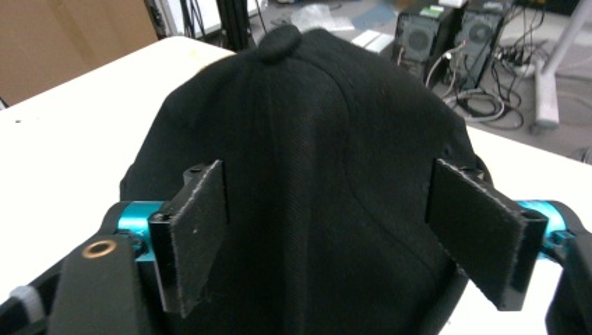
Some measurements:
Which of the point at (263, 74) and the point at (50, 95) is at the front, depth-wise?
The point at (263, 74) is closer.
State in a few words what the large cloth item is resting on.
On a white tabletop
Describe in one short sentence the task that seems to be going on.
The gripper seems to be about to grasp or handle a black cap.
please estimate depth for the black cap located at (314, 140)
Maybe 91 millimetres.
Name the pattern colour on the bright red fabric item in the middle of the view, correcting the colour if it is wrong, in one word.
Black
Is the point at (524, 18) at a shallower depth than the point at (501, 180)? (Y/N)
N
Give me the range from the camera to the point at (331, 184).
Depth: 100 millimetres.
